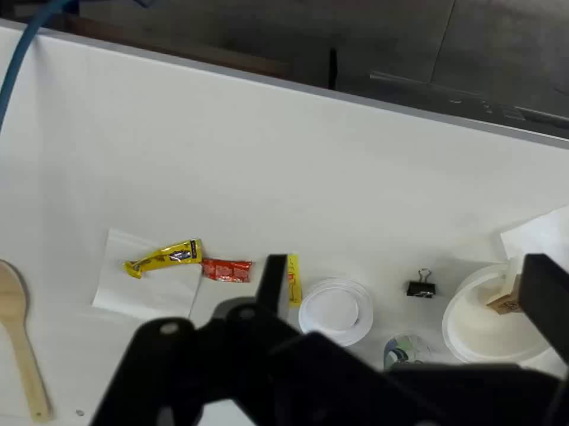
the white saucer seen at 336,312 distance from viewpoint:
54.8 cm.
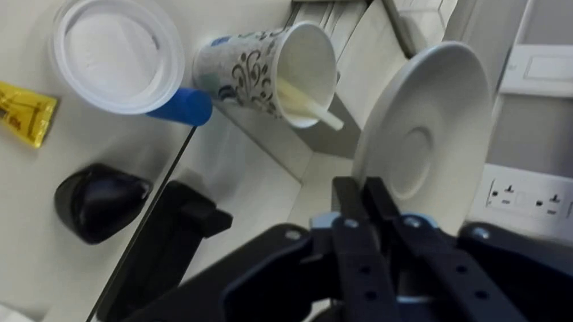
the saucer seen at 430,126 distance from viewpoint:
20.5 cm.
